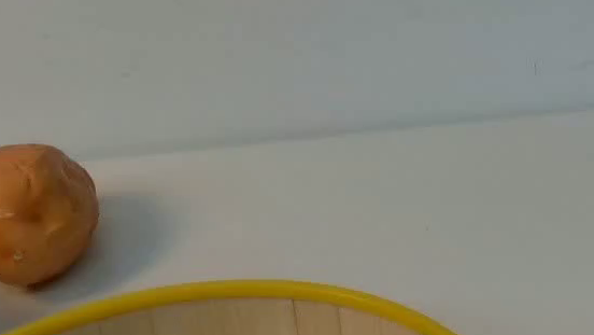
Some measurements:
Can you estimate how far point 139,185 is from point 165,301, in millimetres? Answer in JSON.
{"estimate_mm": 133}
How far away does point 537,31 sit from the point where this was shot, in millimetres? Answer in JSON.
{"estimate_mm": 518}
Is the gap between the camera and point 81,9 smaller than 1200 mm? Answer in JSON.
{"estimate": true}
am i right that point 245,189 is further from camera than point 50,333
Answer in JSON.
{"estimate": true}
